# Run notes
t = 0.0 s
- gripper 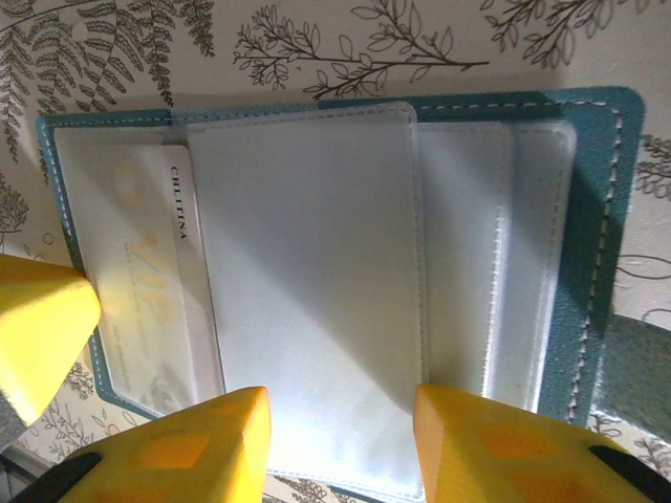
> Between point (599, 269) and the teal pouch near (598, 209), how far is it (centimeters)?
1.1 cm
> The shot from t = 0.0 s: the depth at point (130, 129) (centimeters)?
11.6 cm
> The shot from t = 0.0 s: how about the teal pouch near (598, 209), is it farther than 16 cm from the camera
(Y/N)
N
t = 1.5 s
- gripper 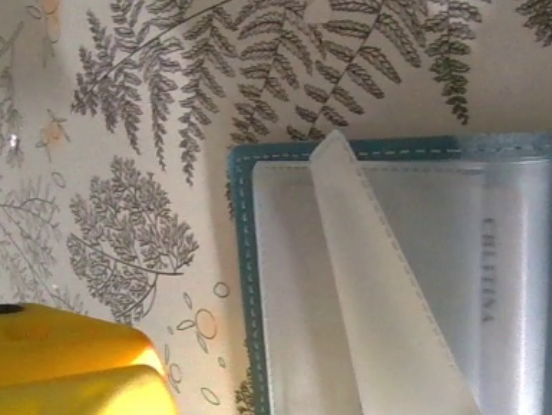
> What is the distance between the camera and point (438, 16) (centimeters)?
10.1 cm
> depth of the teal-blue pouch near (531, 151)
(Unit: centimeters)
8.6 cm
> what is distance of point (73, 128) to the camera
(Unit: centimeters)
19.7 cm
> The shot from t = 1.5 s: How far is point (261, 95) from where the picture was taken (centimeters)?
13.4 cm
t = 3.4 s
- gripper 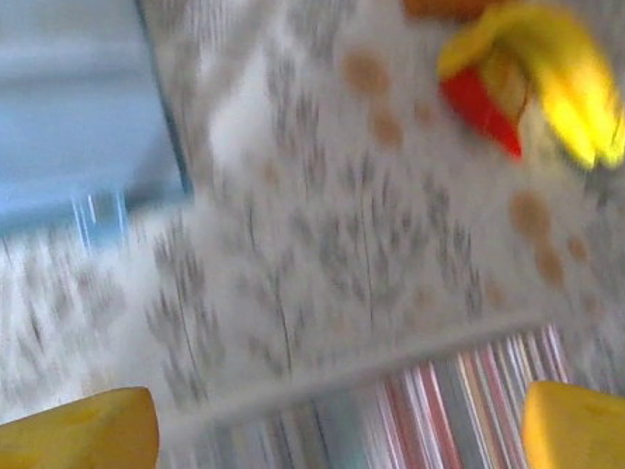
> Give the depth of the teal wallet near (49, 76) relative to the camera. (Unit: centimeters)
28.0 cm
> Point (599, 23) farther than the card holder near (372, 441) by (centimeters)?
26.4 cm
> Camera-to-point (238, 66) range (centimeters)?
34.0 cm
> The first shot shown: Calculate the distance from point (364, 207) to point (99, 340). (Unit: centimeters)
11.4 cm
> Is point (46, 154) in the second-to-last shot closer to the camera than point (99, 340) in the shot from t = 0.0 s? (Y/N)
N
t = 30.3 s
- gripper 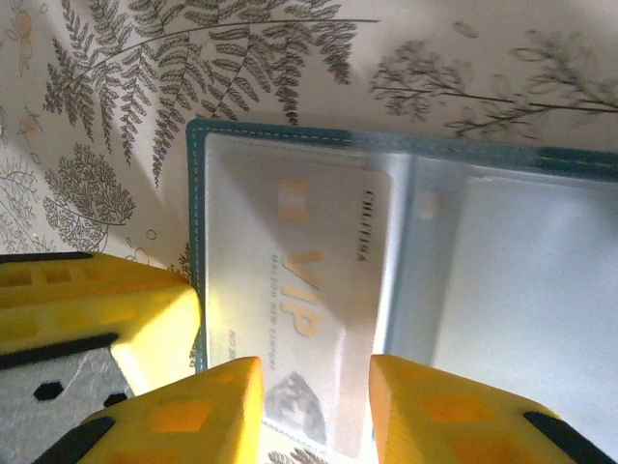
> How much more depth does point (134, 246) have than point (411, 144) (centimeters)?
7.2 cm
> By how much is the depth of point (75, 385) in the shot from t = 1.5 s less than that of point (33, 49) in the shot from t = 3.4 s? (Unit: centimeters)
17.1 cm
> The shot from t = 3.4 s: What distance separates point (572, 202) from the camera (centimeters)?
45.2 cm
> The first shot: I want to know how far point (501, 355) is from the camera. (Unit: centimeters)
8.4 cm
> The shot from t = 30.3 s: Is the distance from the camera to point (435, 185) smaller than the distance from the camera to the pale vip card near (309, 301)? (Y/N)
Y
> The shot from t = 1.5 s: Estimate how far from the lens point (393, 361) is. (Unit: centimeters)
9.1 cm
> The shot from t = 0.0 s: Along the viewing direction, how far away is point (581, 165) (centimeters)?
7.2 cm
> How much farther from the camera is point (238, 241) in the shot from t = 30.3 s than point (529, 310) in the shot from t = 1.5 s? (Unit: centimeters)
2.9 cm
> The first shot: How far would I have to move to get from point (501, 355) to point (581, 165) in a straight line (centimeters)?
4.0 cm
